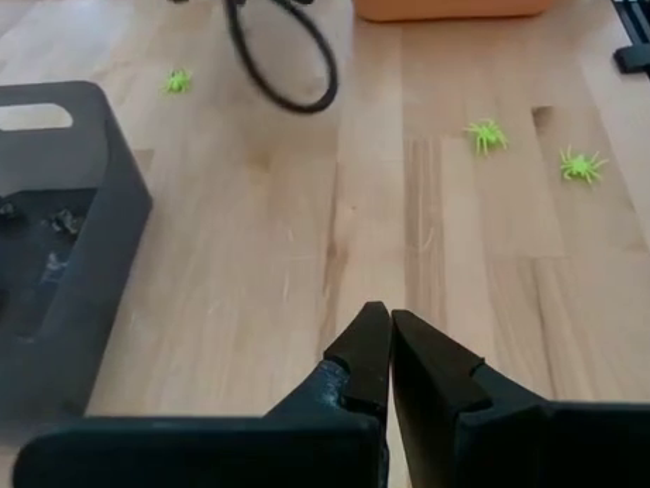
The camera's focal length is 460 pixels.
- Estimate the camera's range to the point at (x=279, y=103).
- 36.8cm from the camera.
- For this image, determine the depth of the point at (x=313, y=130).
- Depth: 34.6cm.
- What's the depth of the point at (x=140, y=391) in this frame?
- 24.4cm or so.
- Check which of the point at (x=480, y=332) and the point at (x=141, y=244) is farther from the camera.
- It's the point at (x=141, y=244).
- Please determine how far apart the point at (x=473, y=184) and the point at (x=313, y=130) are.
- 12.5cm
